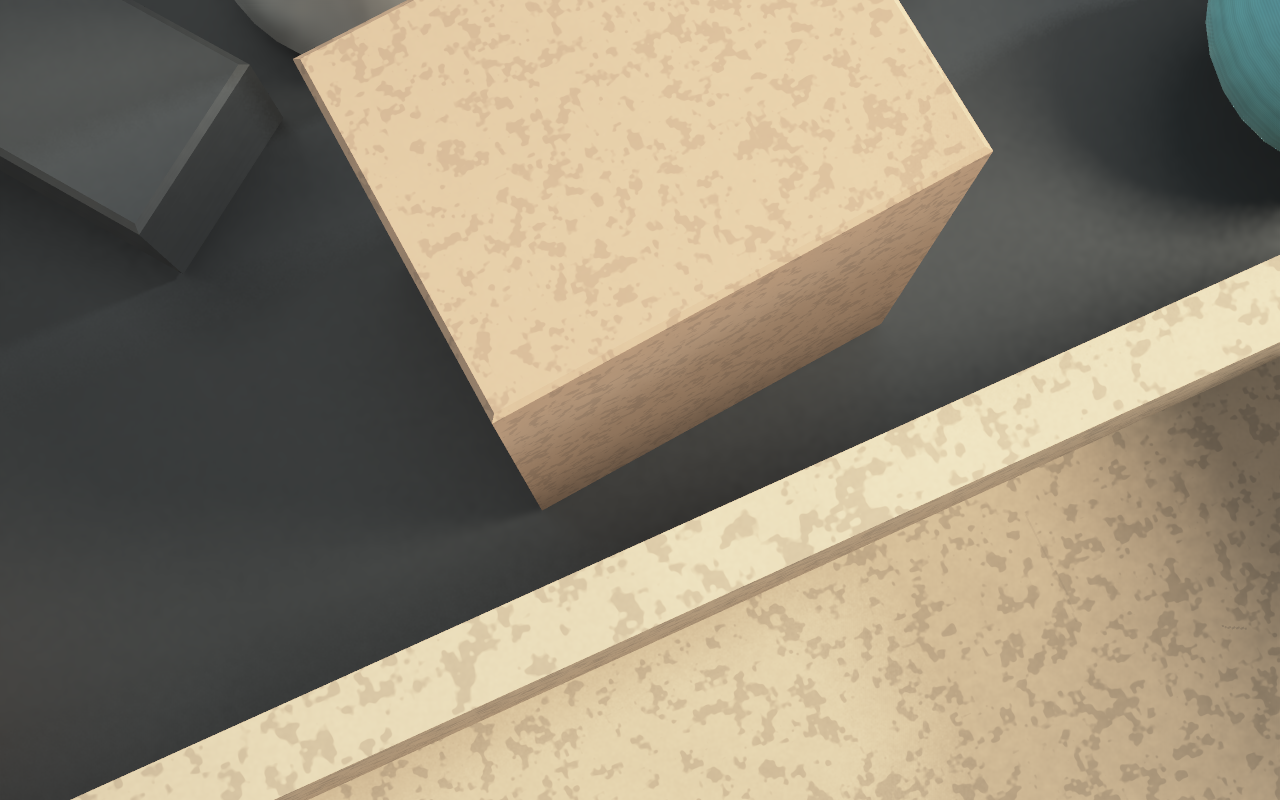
(1) Depth-wise, which is further back, the box @ 645,197 or the spot at 272,627? Tell me briefly.
Solution: I'd go with the spot at 272,627.
(2) Based on this photo, what's the distance between the box @ 645,197 and the spot at 303,110? Tell me briefly.
Solution: Roughly 4.7 inches.
(3) How big is the depth gap between the spot at 227,33 and the spot at 577,334? Tell me briefly.
Solution: The spot at 227,33 is 4.1 inches farther back.
(4) How much is the distance from the spot at 577,334 to the spot at 1187,766? Tell me briefly.
Solution: 5.6 inches or so.
(5) Please report the distance between the lens and the spot at 716,121. Tell me briefly.
Solution: The camera is 7.3 inches from the spot at 716,121.
